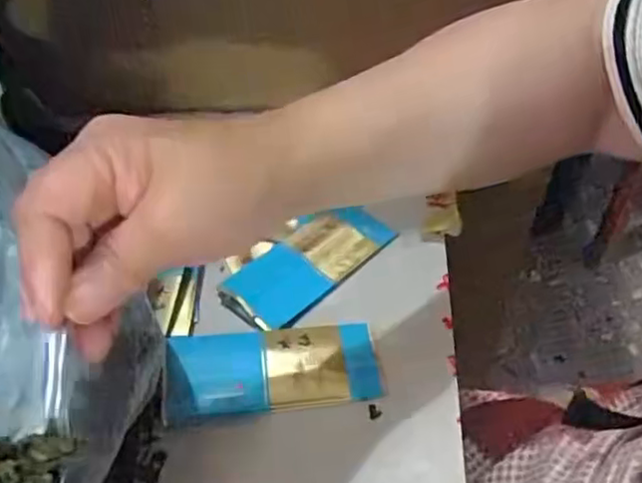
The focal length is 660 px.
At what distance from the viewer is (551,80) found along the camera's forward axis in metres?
0.317

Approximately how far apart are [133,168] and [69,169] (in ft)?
0.071

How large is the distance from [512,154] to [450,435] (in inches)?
6.13

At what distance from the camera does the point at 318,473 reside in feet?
1.160

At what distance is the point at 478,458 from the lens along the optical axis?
1.533 ft

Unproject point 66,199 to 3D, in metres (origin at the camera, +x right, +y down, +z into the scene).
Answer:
(-0.091, -0.015, 0.237)

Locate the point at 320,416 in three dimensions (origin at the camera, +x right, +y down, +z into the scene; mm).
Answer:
(0, 99, 375)

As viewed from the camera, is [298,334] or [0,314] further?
[298,334]

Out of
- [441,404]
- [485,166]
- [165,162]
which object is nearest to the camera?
[165,162]

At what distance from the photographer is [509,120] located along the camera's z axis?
0.319m

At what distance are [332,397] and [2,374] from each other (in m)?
0.174

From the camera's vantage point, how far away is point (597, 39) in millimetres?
313

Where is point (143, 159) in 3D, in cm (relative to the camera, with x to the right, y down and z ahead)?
(-6.4, -3.0, 23.8)

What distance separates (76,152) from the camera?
23.5 cm

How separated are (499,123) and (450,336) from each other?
0.492ft

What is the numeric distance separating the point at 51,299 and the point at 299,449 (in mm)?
179

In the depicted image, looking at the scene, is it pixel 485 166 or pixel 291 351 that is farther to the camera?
pixel 291 351

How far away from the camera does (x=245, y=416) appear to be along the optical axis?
371 millimetres

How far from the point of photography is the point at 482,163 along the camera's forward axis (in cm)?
32.5

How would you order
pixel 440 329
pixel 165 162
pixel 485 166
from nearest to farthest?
pixel 165 162 → pixel 485 166 → pixel 440 329

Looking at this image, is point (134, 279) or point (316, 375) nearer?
point (134, 279)

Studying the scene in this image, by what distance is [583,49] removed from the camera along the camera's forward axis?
1.033 ft
